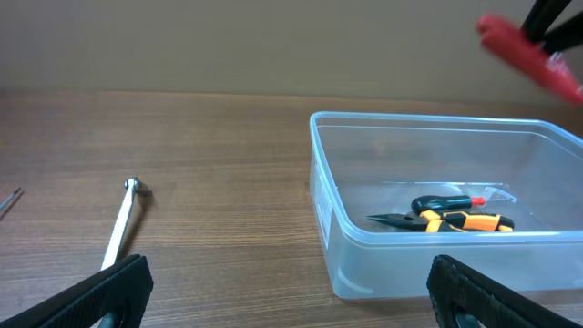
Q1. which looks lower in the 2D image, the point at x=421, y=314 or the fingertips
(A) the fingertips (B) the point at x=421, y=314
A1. (B)

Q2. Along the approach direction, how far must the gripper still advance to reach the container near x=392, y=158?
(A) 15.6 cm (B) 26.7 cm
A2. (B)

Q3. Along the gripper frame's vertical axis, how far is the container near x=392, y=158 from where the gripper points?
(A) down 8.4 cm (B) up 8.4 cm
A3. (A)

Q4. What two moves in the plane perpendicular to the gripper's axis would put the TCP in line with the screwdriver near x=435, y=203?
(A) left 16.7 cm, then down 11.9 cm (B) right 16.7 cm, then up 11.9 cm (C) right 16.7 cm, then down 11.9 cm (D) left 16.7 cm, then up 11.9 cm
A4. (C)

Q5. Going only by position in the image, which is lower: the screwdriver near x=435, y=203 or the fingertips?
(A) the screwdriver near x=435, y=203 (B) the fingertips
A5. (B)

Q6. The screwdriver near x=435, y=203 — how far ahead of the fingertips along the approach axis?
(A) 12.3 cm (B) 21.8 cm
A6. (B)

